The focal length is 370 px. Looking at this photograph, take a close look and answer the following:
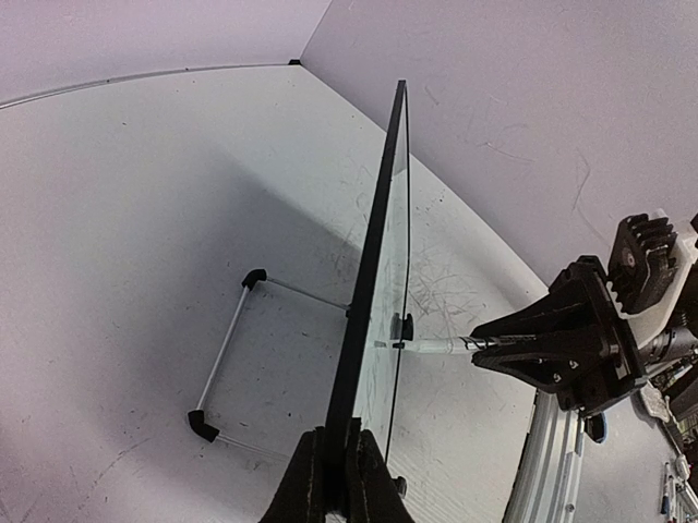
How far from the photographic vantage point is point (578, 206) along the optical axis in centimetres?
59.8

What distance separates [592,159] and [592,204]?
0.276ft

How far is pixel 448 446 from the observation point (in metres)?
0.319

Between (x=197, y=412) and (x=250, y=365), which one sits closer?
(x=197, y=412)

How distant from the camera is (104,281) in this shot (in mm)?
258

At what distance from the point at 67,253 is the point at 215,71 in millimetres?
440

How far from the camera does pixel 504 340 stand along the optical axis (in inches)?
8.23

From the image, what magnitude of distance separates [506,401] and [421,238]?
0.832ft

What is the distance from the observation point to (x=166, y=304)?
0.277 m

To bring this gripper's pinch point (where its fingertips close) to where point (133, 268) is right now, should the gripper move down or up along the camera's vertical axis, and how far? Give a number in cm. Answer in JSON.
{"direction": "up", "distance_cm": 4.0}

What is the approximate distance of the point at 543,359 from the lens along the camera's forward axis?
19.4 centimetres

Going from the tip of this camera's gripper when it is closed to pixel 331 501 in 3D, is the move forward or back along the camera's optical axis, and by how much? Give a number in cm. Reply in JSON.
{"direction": "back", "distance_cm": 2.4}

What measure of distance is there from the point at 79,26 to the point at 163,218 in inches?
12.33

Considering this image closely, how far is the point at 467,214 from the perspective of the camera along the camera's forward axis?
65.7cm

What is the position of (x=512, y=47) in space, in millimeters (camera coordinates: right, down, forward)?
(314, -379, 556)

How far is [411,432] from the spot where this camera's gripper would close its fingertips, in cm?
25.3

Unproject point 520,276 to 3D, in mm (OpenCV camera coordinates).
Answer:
(327, 39, 617)

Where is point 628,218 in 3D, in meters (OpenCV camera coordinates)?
(0.143, -0.018, 0.145)

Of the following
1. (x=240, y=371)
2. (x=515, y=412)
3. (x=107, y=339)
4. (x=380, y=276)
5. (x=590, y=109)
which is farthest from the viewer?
(x=590, y=109)

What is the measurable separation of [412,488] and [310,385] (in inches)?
5.12

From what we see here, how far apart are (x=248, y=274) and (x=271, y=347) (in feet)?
0.244

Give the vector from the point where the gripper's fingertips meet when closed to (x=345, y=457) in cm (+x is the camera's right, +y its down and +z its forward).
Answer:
(0.1, -0.7, -1.9)

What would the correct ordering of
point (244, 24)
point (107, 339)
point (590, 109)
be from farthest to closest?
point (244, 24) > point (590, 109) > point (107, 339)

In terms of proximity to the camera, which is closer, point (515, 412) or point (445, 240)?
point (515, 412)

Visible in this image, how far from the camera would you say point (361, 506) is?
0.060m

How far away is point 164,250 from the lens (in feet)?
1.007
